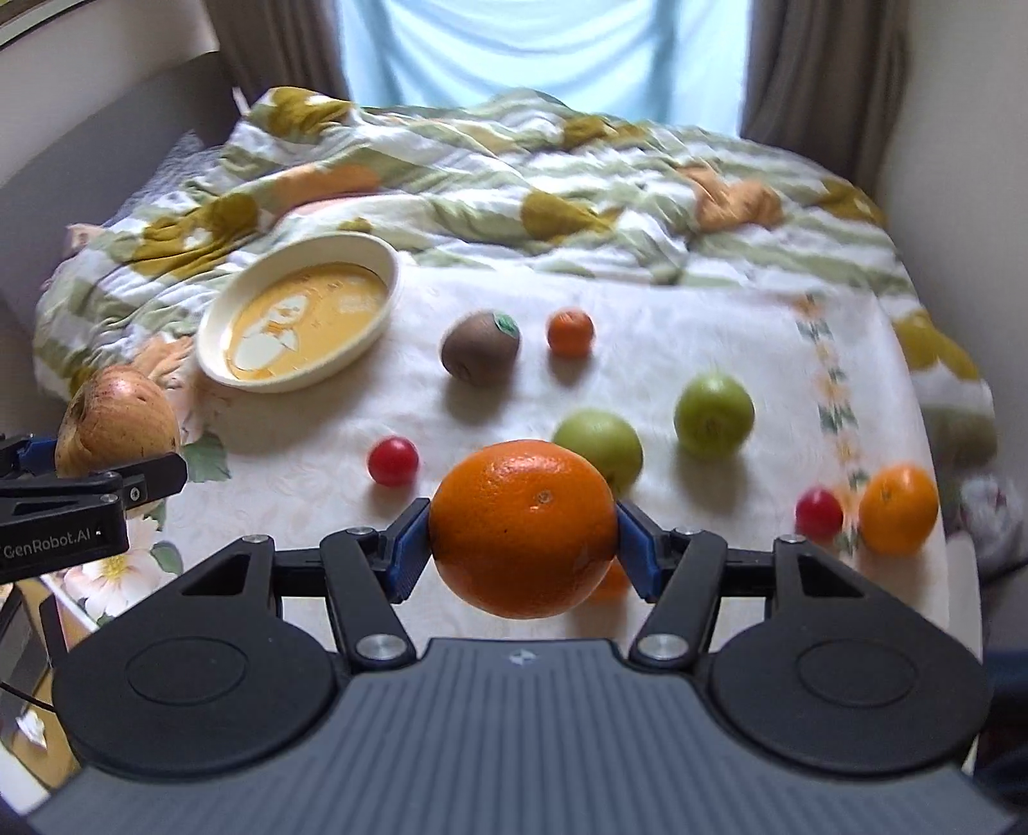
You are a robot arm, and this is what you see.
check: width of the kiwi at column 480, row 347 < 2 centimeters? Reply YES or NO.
NO
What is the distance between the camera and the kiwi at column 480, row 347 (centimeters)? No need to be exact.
31 centimeters
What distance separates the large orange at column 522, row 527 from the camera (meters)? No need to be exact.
0.11 meters
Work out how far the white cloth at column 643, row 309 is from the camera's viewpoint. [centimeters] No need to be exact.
38 centimeters
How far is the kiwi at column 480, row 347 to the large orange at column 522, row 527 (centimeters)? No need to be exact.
22 centimeters
